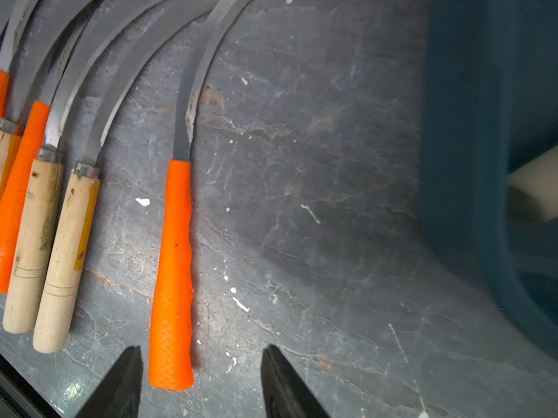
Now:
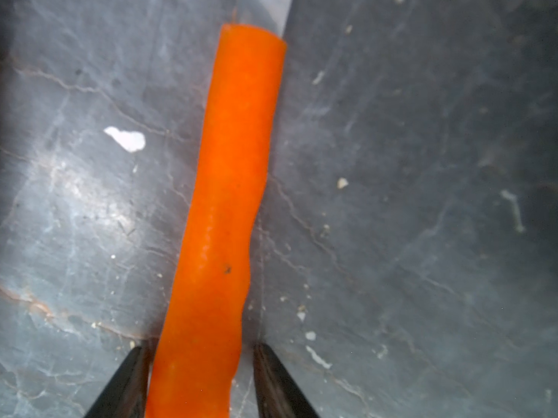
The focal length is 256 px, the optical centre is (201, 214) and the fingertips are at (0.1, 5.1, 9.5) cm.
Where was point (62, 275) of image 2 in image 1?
[118, 263]
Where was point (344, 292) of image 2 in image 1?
[243, 263]
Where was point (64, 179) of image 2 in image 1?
[120, 219]
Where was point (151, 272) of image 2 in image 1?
[154, 258]
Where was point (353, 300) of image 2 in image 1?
[249, 267]
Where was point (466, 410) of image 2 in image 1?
[342, 342]
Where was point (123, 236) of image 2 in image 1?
[143, 242]
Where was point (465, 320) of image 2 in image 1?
[313, 276]
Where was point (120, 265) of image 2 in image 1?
[141, 256]
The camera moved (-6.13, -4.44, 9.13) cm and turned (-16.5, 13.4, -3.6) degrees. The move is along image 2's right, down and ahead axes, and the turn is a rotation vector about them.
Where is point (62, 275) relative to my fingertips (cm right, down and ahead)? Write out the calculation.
In image 1: (118, 263)
Lens distortion: small
With the camera's turn undone = (118, 263) rotated by (16.5, -13.4, 3.6) degrees = (45, 182)
Shift in y = 182 − 275 = -93 px
Pixels from centre = 182 − 214 = -32 px
Depth = (focal length × move down − pixels from centre × move ahead) / shift = (256 × (-4.44) − (-32) × 9.13) / (-93) = (-1136.64 − (-292.16)) / (-93) = -844.48 / (-93) = 9.1 cm
Right of the camera ≈ -4.9 cm
Down from the camera ≈ 2.0 cm
From the fingertips = (right, down, depth) − fingertips = (-4.9, 2.0, 9.1) − (0.1, 5.1, 9.5) = (-5.0, -3.1, -0.4) cm
Would the fingertips close on that exact spot? no
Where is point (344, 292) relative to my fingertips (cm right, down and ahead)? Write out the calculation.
In image 1: (243, 263)
Lens distortion: small
With the camera's turn undone = (243, 263) rotated by (16.5, -13.4, 3.6) degrees = (181, 189)
Shift in x = 181 − 344 = -163 px
Pixels from centre = 181 − 201 = -20 px
Depth = (focal length × move right − pixels from centre × move ahead) / shift = (256 × (-6.13) − (-20) × 9.13) / (-163) = (-1569.28 − (-182.6)) / (-163) = -1386.68 / (-163) = 8.5 cm
Right of the camera ≈ 4.8 cm
Down from the camera ≈ 2.4 cm
From the fingertips = (right, down, depth) − fingertips = (4.8, 2.4, 8.5) − (0.1, 5.1, 9.5) = (4.7, -2.7, -1.0) cm
Would the fingertips close on that exact spot? no
